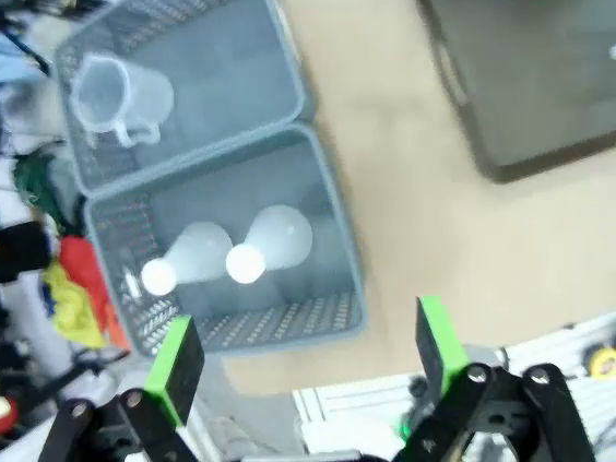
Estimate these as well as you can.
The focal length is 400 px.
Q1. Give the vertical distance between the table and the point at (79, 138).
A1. 0.117 m

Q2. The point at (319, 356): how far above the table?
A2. 0.000 m

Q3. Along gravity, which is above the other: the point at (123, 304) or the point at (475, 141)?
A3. The point at (123, 304)

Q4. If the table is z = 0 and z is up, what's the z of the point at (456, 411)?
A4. 0.417 m

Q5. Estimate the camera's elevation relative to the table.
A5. 0.500 m

